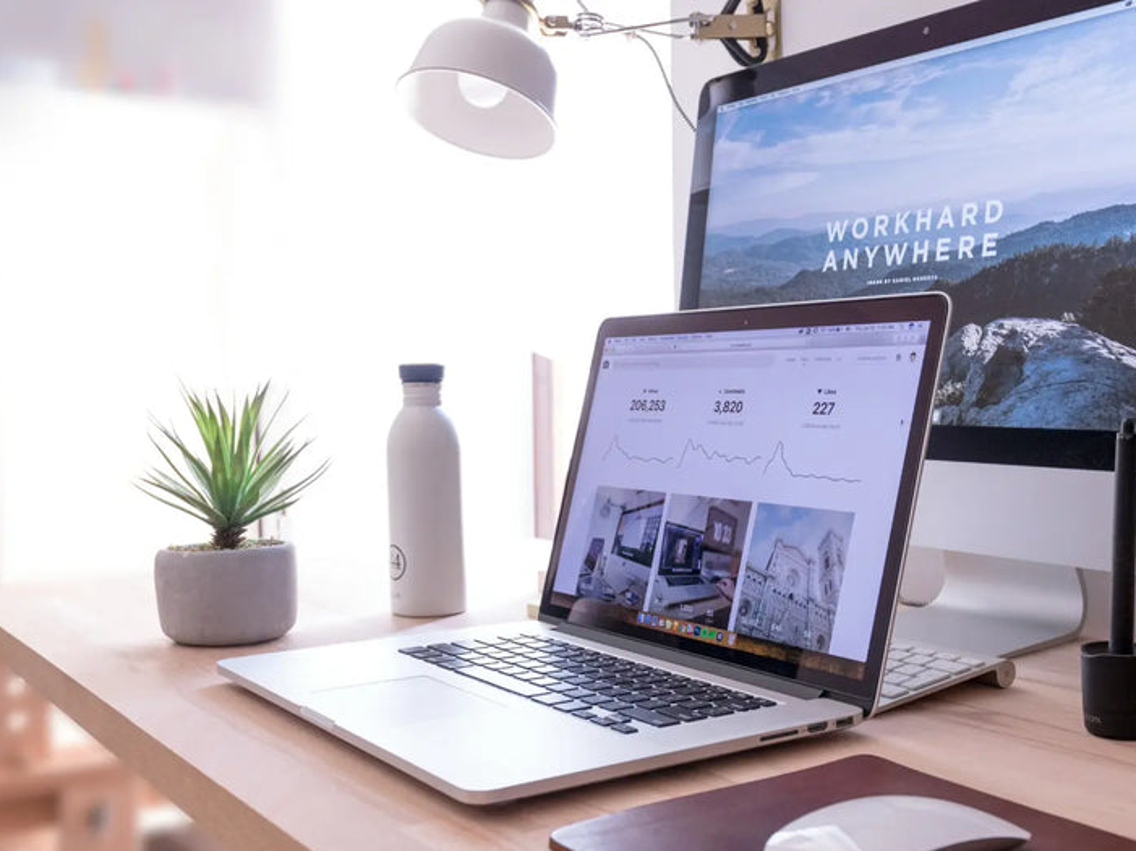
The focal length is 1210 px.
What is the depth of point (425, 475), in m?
1.01
